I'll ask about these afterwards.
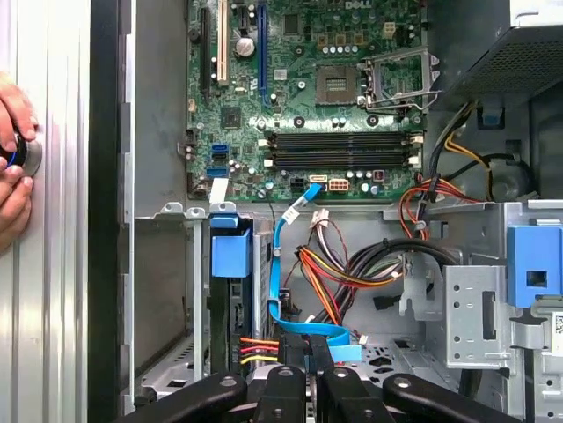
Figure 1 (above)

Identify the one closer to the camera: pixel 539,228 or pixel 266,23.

Pixel 539,228

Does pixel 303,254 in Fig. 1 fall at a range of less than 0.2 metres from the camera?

No

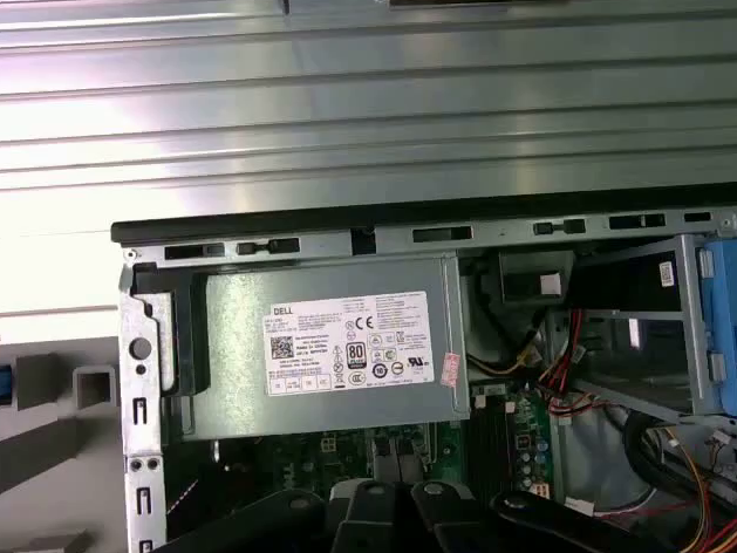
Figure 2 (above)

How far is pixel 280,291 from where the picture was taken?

Approximately 0.216 metres

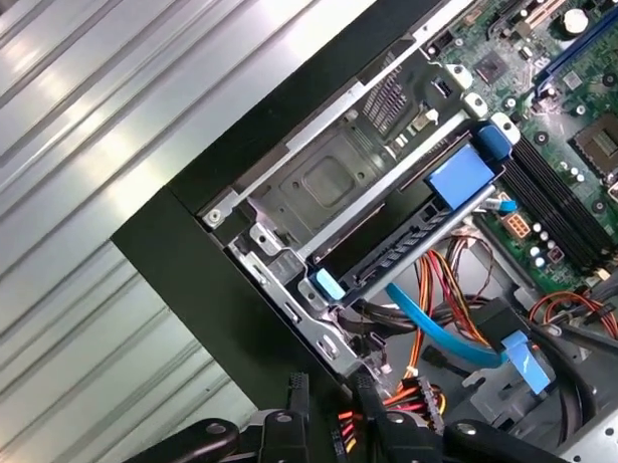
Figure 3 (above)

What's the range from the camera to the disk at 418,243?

Approximately 0.202 metres

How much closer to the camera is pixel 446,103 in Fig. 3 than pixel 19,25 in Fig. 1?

0.199 metres

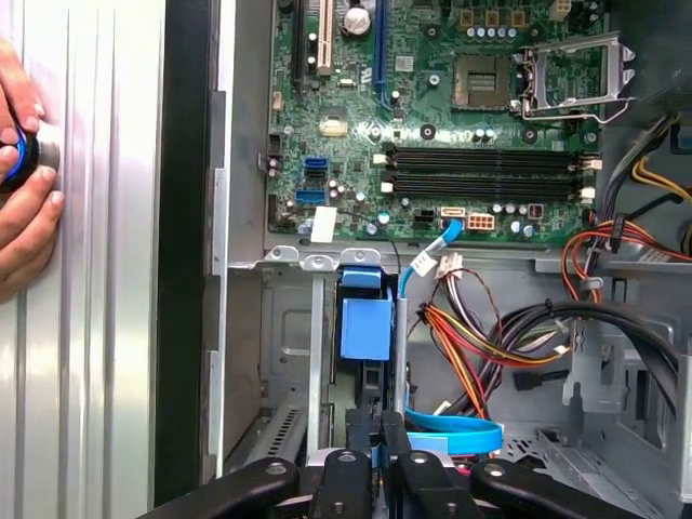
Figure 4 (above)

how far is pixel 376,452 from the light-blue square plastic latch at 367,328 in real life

Approximately 0.057 metres

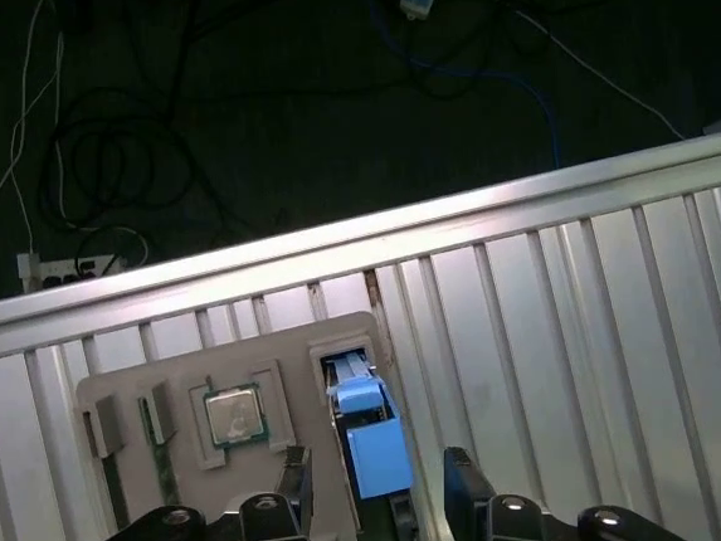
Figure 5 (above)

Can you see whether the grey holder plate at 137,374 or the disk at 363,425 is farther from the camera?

The grey holder plate

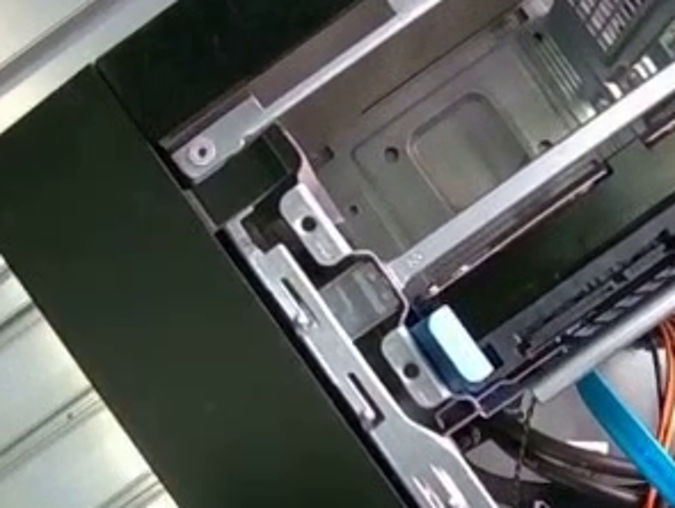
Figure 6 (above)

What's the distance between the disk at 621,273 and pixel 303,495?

Approximately 0.079 metres

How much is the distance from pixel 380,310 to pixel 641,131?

Approximately 0.065 metres

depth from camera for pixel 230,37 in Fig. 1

Approximately 0.365 metres

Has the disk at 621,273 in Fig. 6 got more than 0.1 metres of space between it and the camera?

Yes

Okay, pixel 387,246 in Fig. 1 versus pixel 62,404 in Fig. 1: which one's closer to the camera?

Pixel 387,246 in Fig. 1

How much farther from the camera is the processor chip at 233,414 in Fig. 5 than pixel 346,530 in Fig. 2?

0.229 metres

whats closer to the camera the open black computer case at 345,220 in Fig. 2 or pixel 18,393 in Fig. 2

The open black computer case at 345,220 in Fig. 2

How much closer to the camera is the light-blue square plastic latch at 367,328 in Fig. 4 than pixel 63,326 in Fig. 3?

0.167 metres

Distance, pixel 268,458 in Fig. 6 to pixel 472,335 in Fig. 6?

Approximately 0.049 metres

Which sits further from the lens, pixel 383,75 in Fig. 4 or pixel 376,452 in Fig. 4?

Pixel 383,75 in Fig. 4

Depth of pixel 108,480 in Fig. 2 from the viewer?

Approximately 0.355 metres

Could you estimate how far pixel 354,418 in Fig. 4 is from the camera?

Approximately 0.152 metres

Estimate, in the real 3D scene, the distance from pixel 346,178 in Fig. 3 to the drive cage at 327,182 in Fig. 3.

Approximately 0.017 metres

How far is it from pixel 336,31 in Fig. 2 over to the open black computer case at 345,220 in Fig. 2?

Approximately 0.257 metres

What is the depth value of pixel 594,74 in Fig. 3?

Approximately 0.332 metres

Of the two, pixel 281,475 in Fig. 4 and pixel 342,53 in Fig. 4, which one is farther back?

Pixel 342,53 in Fig. 4

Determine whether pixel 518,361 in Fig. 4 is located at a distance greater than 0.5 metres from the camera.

No

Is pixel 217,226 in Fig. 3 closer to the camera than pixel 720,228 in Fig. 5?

Yes

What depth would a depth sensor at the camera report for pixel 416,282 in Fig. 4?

Approximately 0.331 metres

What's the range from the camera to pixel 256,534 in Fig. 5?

Approximately 0.095 metres

